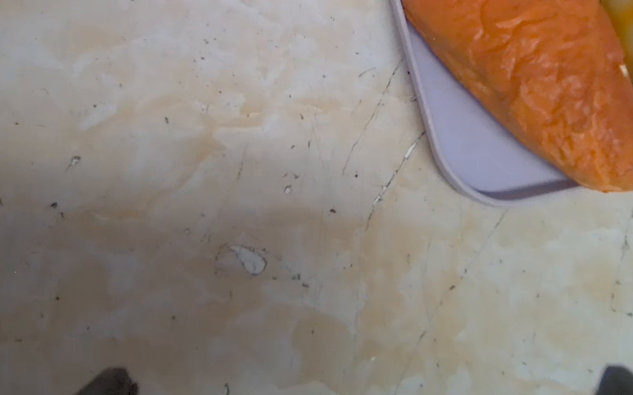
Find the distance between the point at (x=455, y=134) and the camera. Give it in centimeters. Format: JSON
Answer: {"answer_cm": 23.3}
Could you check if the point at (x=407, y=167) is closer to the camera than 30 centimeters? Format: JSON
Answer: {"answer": true}
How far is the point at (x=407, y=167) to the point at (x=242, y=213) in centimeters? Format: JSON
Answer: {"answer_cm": 8.1}
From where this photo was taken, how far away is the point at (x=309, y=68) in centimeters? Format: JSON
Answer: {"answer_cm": 23.4}
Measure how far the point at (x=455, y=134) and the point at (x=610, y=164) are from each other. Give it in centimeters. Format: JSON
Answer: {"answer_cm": 7.1}
